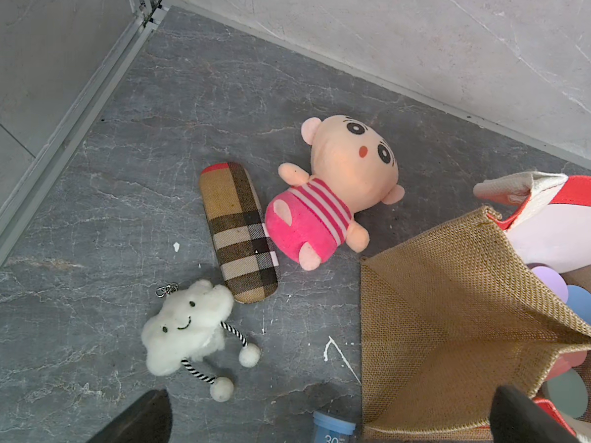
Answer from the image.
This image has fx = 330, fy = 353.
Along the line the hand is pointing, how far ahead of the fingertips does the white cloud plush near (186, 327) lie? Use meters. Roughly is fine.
0.18 meters
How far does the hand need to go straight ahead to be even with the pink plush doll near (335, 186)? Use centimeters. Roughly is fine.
29 centimeters
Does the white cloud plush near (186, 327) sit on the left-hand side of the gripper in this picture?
yes
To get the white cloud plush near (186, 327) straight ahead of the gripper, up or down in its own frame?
down
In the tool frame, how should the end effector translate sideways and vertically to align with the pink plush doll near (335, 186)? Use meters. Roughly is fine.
right 0.01 meters, then down 0.04 meters
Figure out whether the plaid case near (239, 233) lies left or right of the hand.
left
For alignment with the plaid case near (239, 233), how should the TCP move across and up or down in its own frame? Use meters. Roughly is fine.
left 0.10 meters, then down 0.09 meters
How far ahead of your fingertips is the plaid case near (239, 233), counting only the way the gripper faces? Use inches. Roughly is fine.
10 inches
